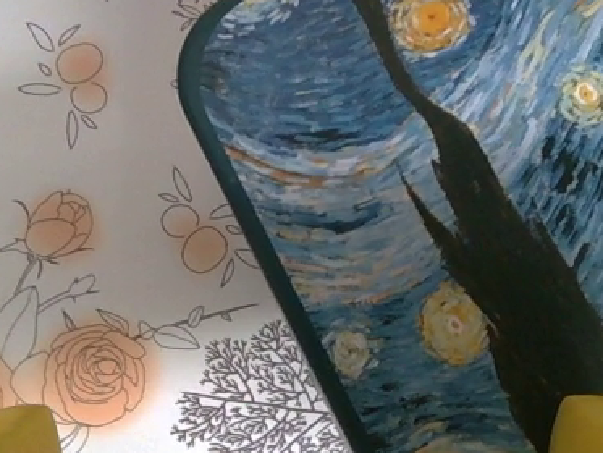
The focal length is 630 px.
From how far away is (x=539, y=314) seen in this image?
9.6 cm

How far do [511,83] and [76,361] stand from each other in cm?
12.7

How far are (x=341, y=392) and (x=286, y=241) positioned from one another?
24mm

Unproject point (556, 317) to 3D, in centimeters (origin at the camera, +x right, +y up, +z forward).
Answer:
(3.8, -1.4, 9.6)

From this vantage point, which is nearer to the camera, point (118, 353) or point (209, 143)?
point (209, 143)

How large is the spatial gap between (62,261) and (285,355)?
6.4cm

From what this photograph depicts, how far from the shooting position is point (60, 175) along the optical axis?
0.167 meters

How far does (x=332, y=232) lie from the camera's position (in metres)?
0.098

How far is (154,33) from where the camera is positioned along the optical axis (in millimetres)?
170

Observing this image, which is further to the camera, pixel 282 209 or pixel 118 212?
pixel 118 212

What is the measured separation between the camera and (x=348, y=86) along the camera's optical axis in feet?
0.332

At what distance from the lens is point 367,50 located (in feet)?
0.334

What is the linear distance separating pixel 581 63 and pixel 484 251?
0.033 meters

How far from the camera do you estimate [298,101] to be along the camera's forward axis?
0.102 m

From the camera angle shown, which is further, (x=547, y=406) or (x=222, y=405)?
(x=222, y=405)

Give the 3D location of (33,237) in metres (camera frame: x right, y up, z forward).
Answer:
(-0.071, -0.003, 0.166)

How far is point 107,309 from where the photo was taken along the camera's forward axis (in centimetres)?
16.5

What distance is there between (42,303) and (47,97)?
0.181ft

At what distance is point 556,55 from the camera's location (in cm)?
9.8

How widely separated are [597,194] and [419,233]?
2.8 cm

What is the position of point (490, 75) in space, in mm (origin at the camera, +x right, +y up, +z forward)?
(30, 24, 99)
